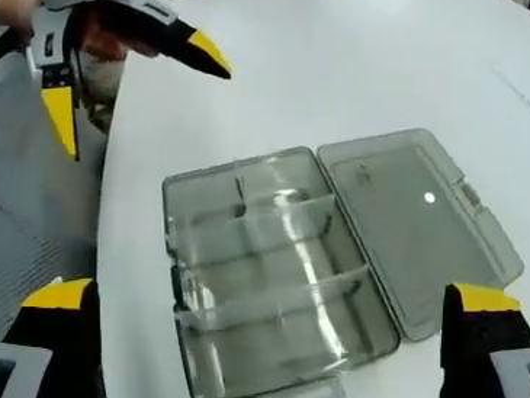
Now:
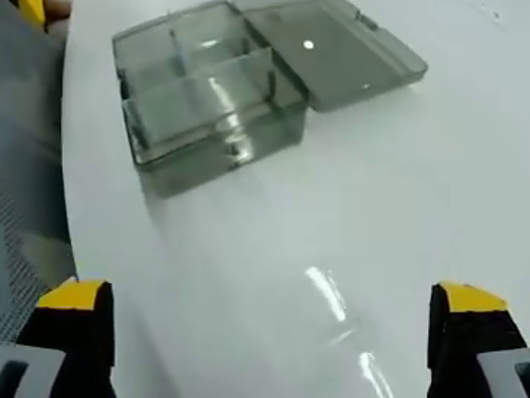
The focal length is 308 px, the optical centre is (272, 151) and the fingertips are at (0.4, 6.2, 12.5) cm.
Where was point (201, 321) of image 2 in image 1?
out of view
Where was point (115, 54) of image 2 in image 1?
[165, 200]
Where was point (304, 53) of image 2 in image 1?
[394, 235]
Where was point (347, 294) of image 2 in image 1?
out of view
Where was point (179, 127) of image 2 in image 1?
[238, 317]
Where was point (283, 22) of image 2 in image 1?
[373, 182]
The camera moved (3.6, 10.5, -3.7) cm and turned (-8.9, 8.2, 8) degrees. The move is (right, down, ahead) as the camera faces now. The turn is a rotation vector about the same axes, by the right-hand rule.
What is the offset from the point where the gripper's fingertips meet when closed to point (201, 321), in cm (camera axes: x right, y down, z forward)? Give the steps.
Same point in image 1: out of view, so can't triangulate
Estimated depth ≈ 15.6 cm
Right of the camera ≈ -4.1 cm
Down from the camera ≈ 9.9 cm
Offset = (right, down, depth) - fingertips = (-4.1, 9.9, 15.6) - (0.4, 6.2, 12.5) = (-4.5, 3.7, 3.1) cm
Between the fingers? no
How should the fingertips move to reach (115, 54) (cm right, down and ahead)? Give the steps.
Same point in image 1: (165, 200)
Lens distortion: too large to triangulate
Estimated depth ≈ 22.6 cm
Right of the camera ≈ -13.2 cm
Down from the camera ≈ -8.1 cm
Offset = (right, down, depth) - fingertips = (-13.2, -8.1, 22.6) - (0.4, 6.2, 12.5) = (-13.6, -14.3, 10.1) cm
Between the fingers? no
